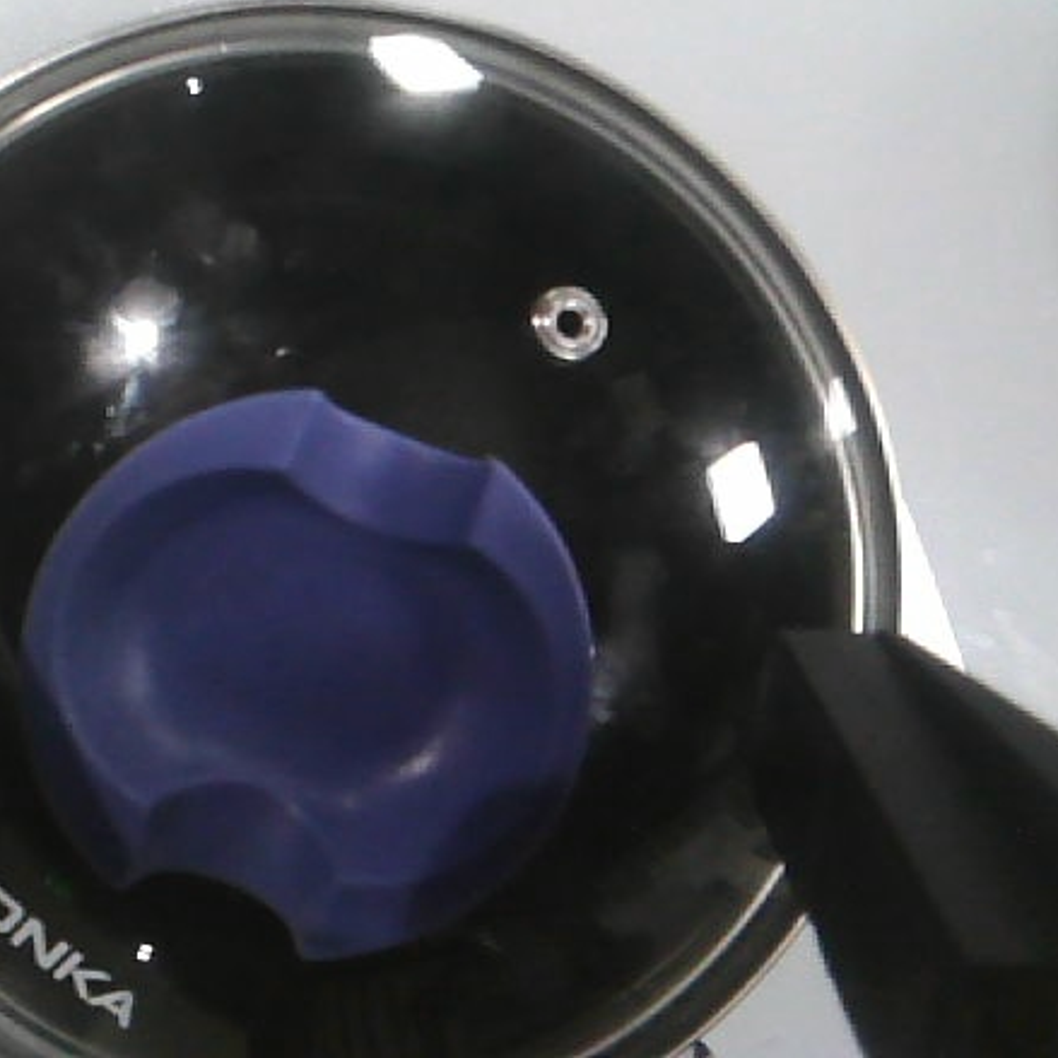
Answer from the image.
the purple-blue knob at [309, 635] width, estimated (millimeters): 58
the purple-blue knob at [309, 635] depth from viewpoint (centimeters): 12.1
